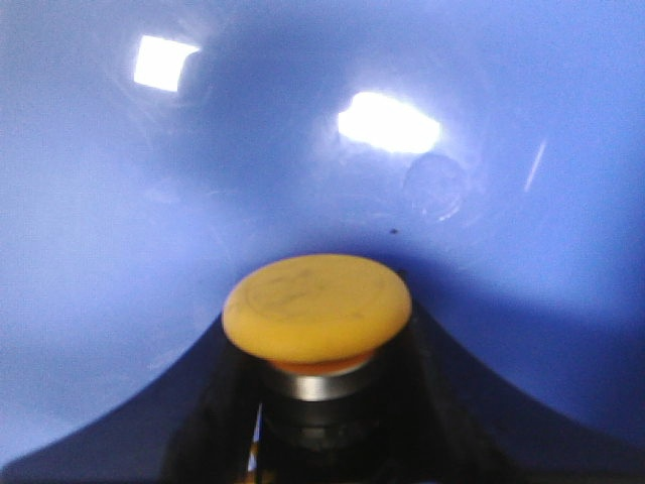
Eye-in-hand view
The button at (316, 308) is how far from the bin wall at (151, 202)?
4.9 centimetres
depth of the bin wall at (151, 202)
11.8 centimetres
Please determine how far apart the spot at pixel (613, 233) and the spot at pixel (518, 145) are.
3.4 centimetres
From the camera, how far is the button at (316, 308)?
9.9 centimetres
Of the two, the spot at pixel (344, 166) and the spot at pixel (368, 390), which one is farther back?
the spot at pixel (344, 166)
What's the camera's distance to the spot at pixel (365, 220)?
12.3 centimetres
